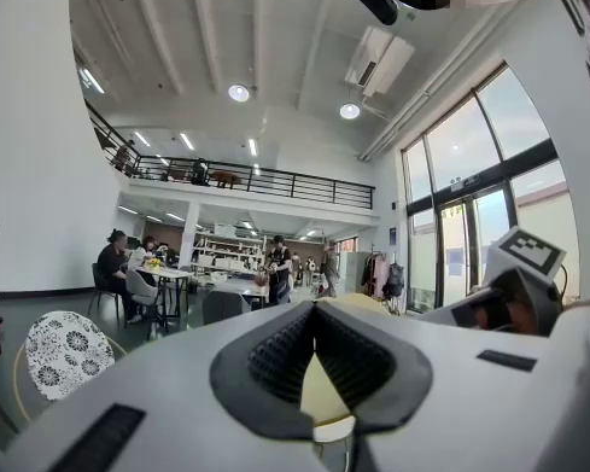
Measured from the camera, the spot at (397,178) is 169.2 in away.
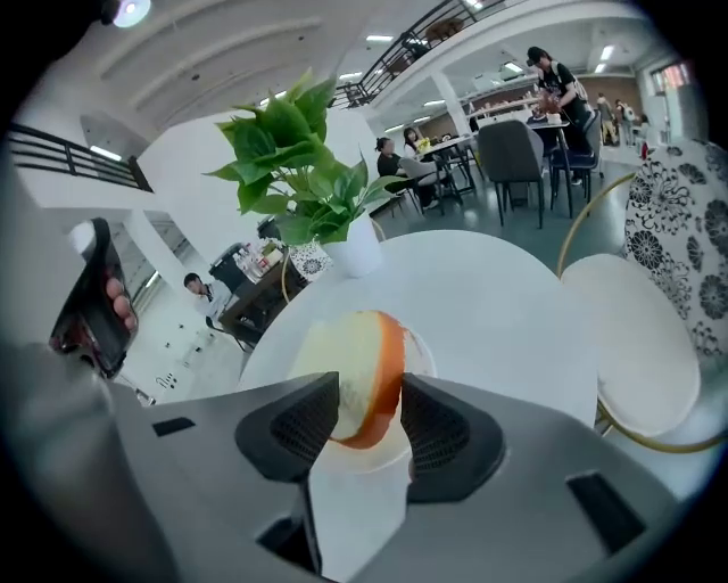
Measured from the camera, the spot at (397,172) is 83.3 in away.
